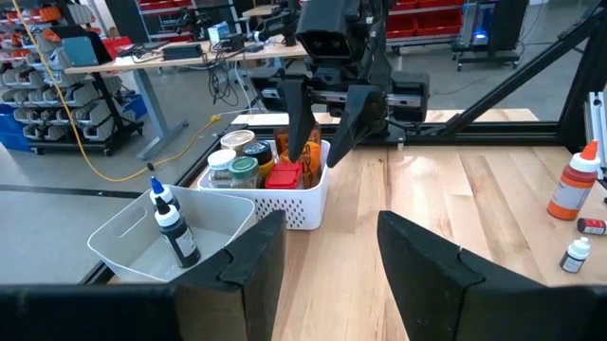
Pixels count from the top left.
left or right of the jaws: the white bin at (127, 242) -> Left.
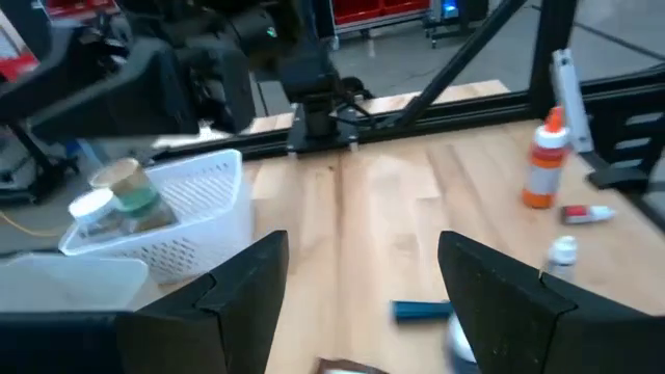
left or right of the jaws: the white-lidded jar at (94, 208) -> Left.
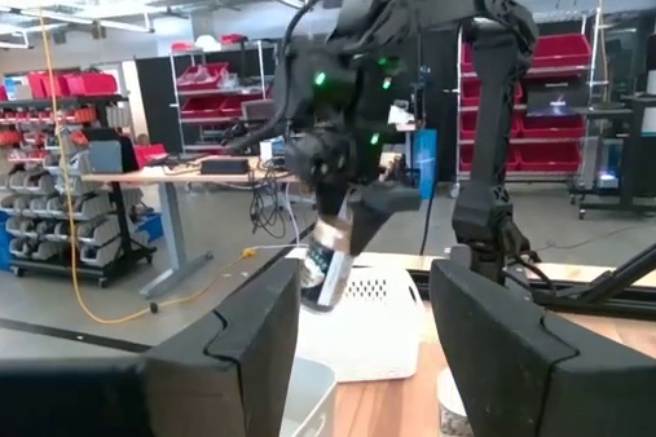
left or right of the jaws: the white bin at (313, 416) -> Left.
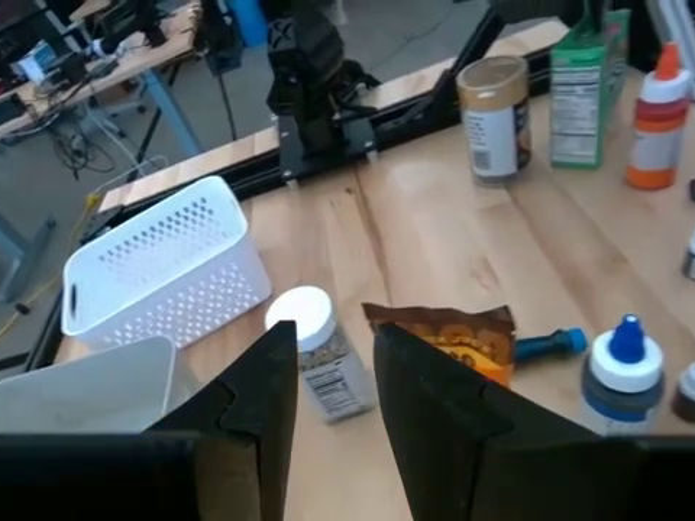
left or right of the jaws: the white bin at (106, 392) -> Left.
